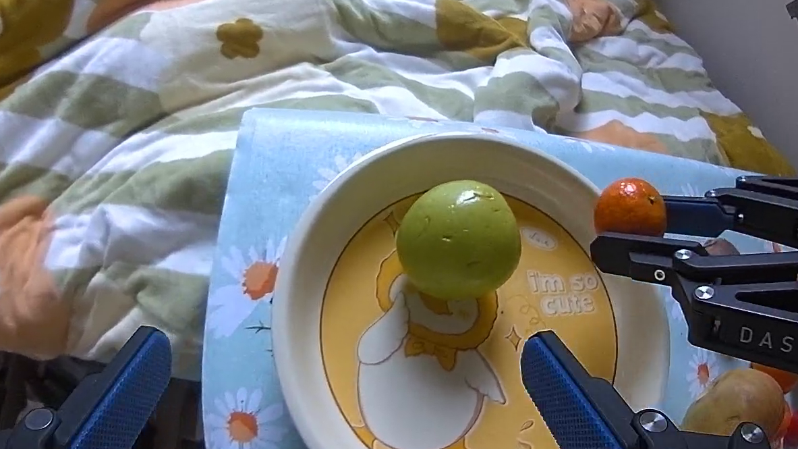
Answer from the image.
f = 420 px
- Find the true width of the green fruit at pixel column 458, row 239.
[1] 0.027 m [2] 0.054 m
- 2
